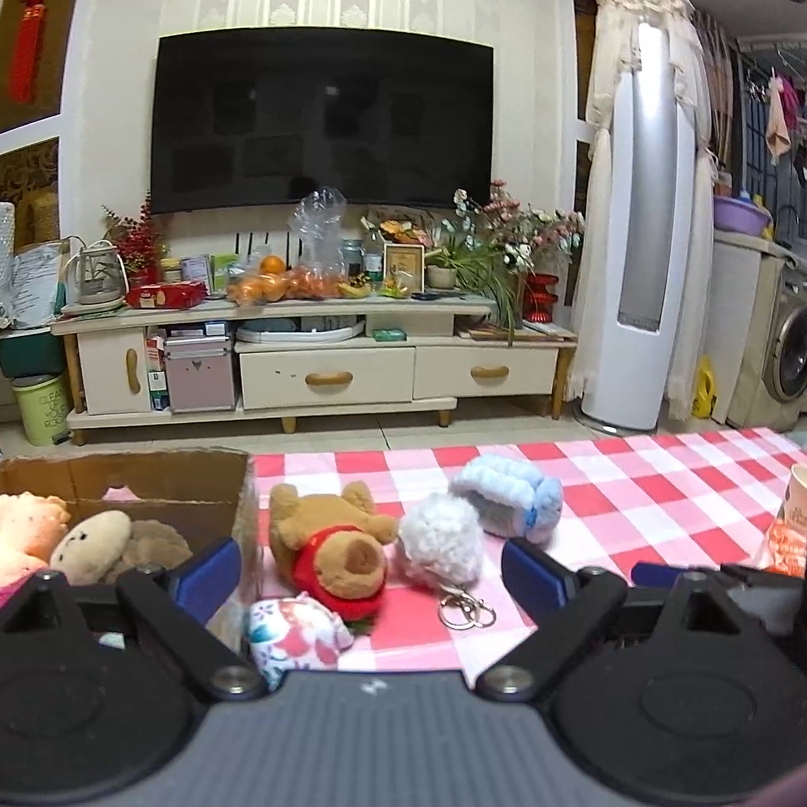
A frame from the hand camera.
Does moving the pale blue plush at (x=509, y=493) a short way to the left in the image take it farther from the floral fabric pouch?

no

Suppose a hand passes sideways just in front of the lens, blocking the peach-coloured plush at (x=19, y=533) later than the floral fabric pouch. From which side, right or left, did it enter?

right

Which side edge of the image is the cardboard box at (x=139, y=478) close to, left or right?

left

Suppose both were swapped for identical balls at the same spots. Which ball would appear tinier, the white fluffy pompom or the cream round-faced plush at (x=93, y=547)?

the white fluffy pompom

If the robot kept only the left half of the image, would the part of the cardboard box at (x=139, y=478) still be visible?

yes

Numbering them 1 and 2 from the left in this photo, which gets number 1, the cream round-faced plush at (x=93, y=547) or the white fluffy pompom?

the cream round-faced plush

